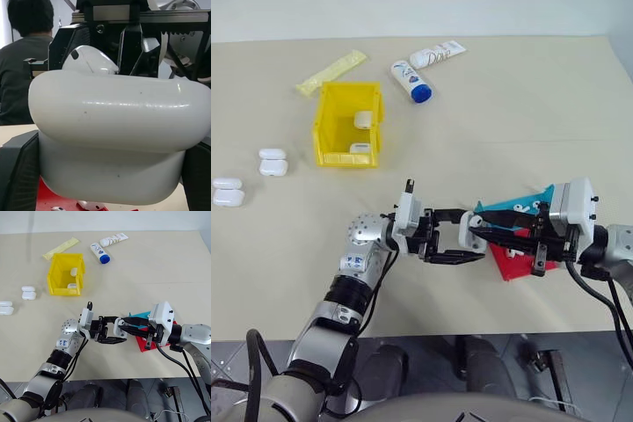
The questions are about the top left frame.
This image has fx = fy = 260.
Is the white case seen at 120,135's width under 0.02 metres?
no
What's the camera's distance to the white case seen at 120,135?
From where the picture was taken, the white case seen at 120,135 is about 7.3 centimetres away.
